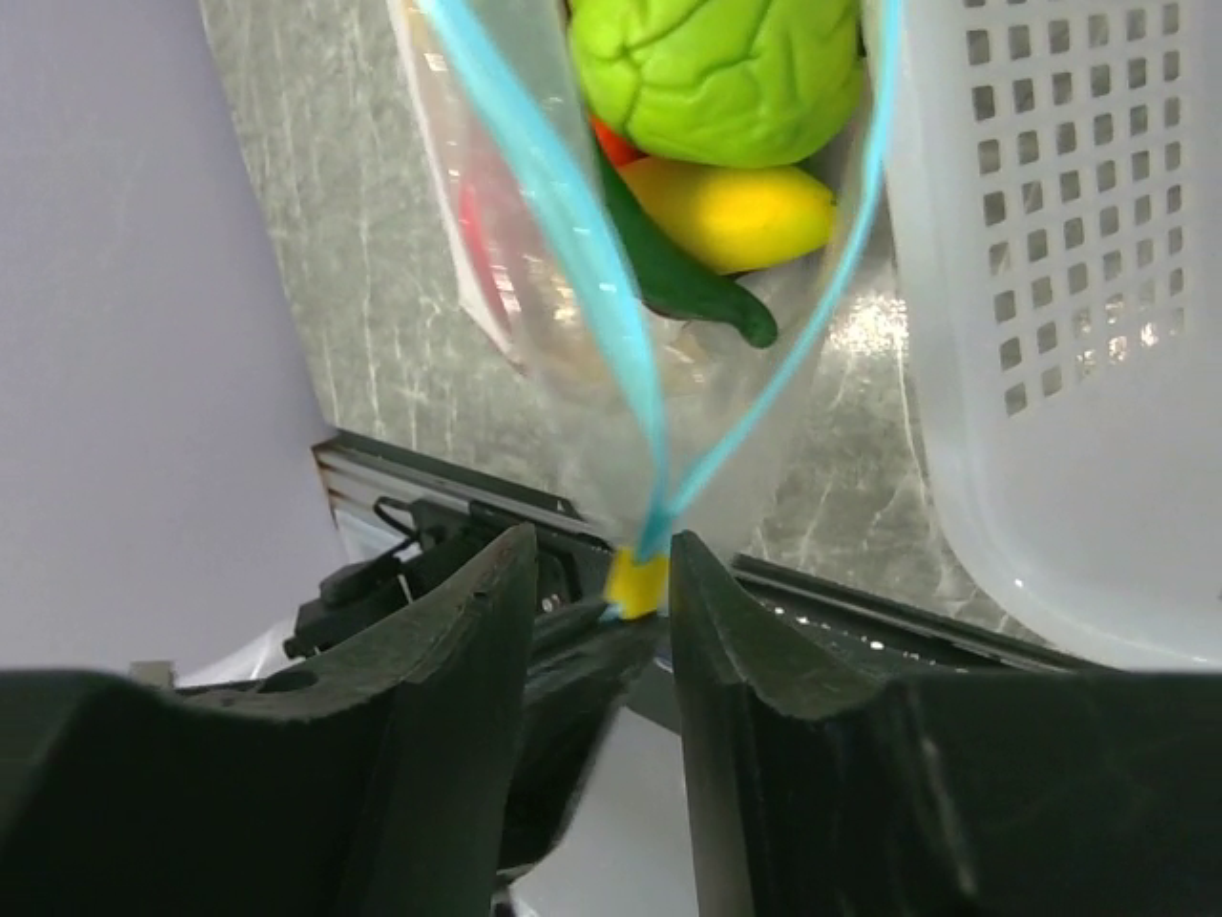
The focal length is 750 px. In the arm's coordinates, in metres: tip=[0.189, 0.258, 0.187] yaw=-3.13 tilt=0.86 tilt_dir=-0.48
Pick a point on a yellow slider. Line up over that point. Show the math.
Yellow slider: at (634, 591)
Going straight down, the gripper lands at: (639, 525)
Error right in the image ≈ 0.000 m
Error up in the image ≈ -0.015 m
Image right, in the arm's axes = (cos(yaw), sin(yaw)) = (cos(-3.13), sin(-3.13)) = (-1.000, -0.012)
Image up, in the arm's axes = (-sin(yaw), cos(yaw)) = (0.012, -1.000)
Move = error right * image right + error up * image up = 0.000 * (-1.000, -0.012) + (-0.015) * (0.012, -1.000) = (0.000, 0.015) m
New position = tip + move = (0.189, 0.258) + (0.000, 0.015) = (0.189, 0.273) m
Distance to move = sqrt(0.000^2 + 0.015^2) = 0.015 m
Lined up before the move (within 0.02 m)? 0.015 < 0.02, so yes
